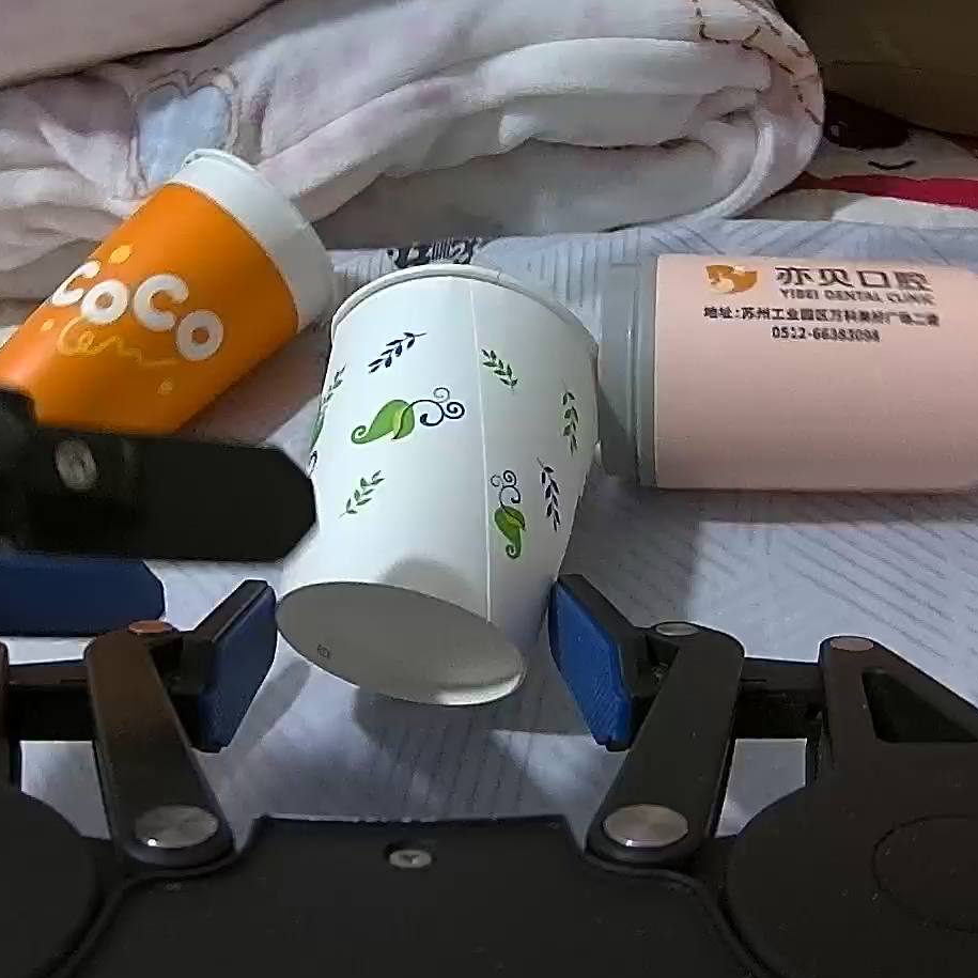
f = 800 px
Query: Suppose the orange paper cup near 215,270 is dragged straight away from the small white cup near 459,410. Which way does it move in the camera's view, left or right?
A. right
B. left
Result: B
Query: Suppose each object is pasted where the other one was. Is the orange paper cup near 215,270 now to the right or left of the small white cup near 459,410?
A. left
B. right
Result: B
